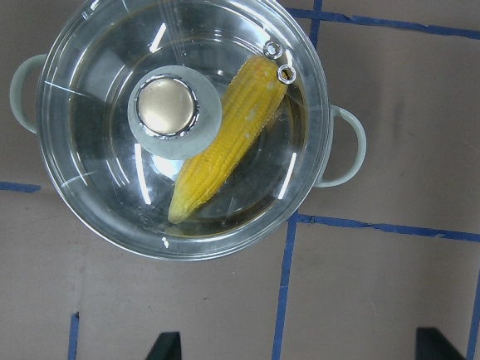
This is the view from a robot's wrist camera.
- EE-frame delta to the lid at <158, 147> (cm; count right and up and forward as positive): -9.3, +8.2, +13.3
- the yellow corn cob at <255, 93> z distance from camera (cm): 35.9
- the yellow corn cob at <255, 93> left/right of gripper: left
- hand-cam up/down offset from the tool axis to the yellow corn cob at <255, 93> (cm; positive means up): +13.3
